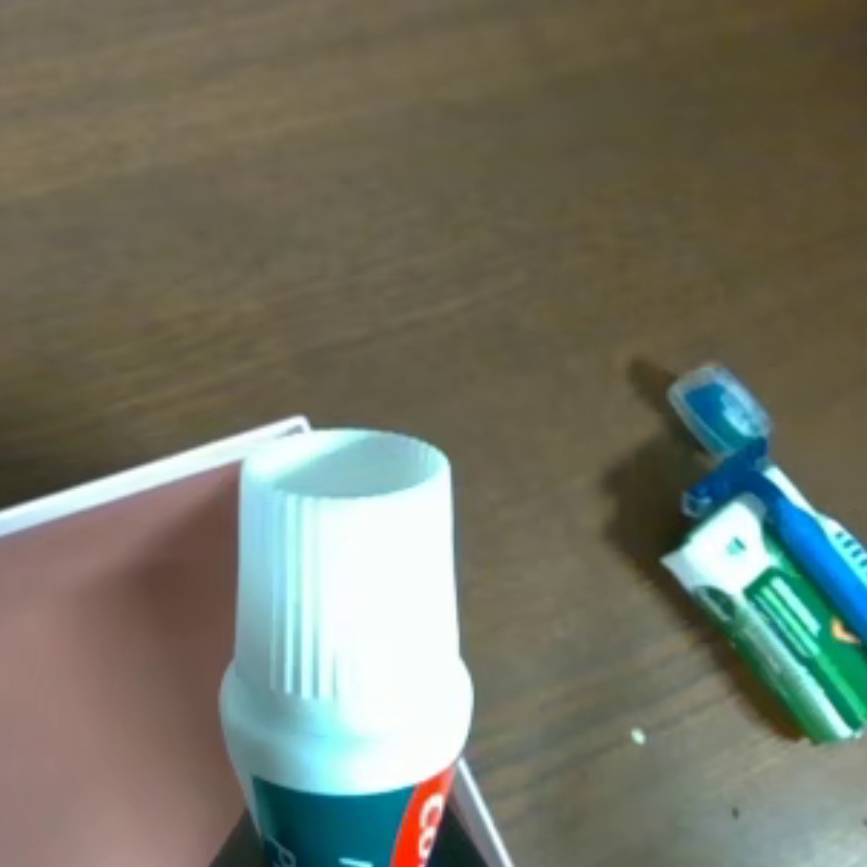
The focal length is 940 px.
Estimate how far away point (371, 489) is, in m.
0.069
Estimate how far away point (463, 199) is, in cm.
39.1
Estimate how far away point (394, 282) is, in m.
0.370
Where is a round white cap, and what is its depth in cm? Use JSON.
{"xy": [345, 607], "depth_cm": 6.8}
